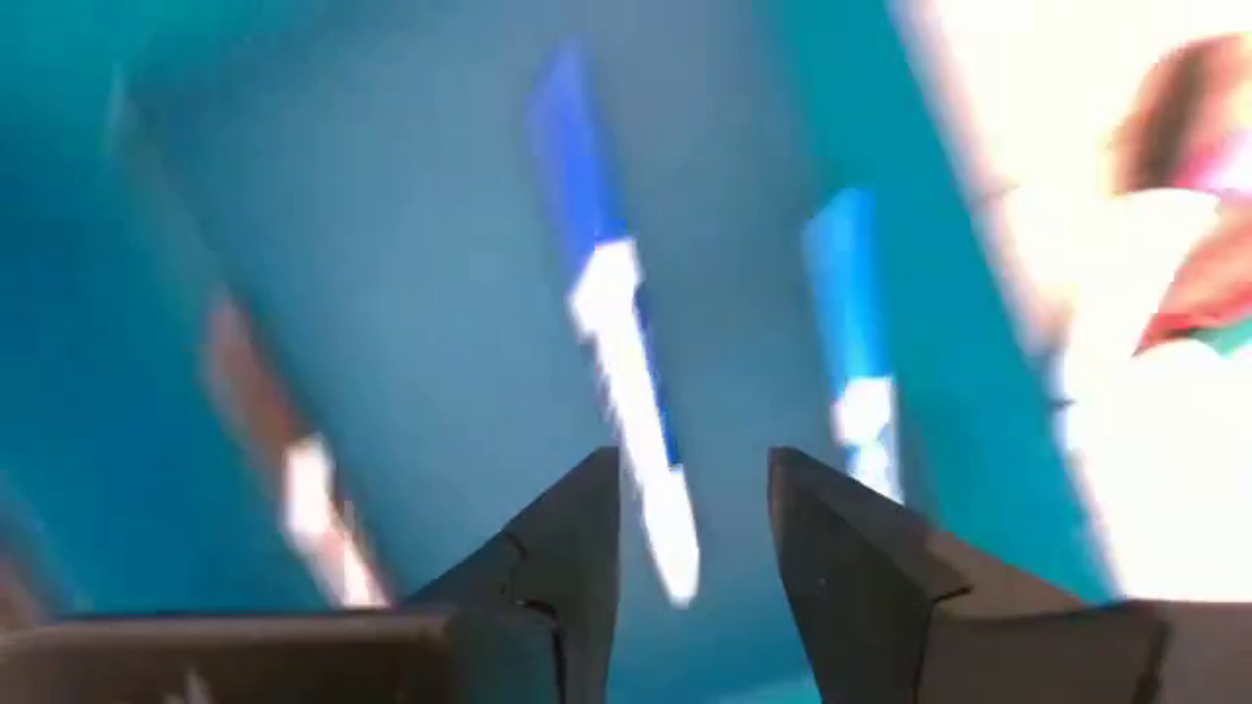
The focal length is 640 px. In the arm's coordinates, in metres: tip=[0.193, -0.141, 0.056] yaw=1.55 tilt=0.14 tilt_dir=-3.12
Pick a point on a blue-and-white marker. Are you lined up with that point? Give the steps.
Blue-and-white marker: pixel (607, 274)
Spot straight below the gripper: (669, 374)
Error right in the image ≈ -0.018 m
Error up in the image ≈ 0.028 m
Image right, in the arm's axes = (cos(yaw), sin(yaw)) = (cos(1.55), sin(1.55)) = (0.021, 1.000)
Image up, in the arm's axes = (-sin(yaw), cos(yaw)) = (-1.000, 0.021)
Move = error right × image right + error up × image up = -0.018 × (0.021, 1.000) + 0.028 × (-1.000, 0.021) = (-0.028, -0.017) m
Goal = tip + move = (0.193, -0.141) + (-0.028, -0.017) = (0.165, -0.158) m
Length of the move = √((-0.028)² + (-0.017)²) = 0.033 m
Lined up (within 0.02 m)? 0.033 ≥ 0.02, so no
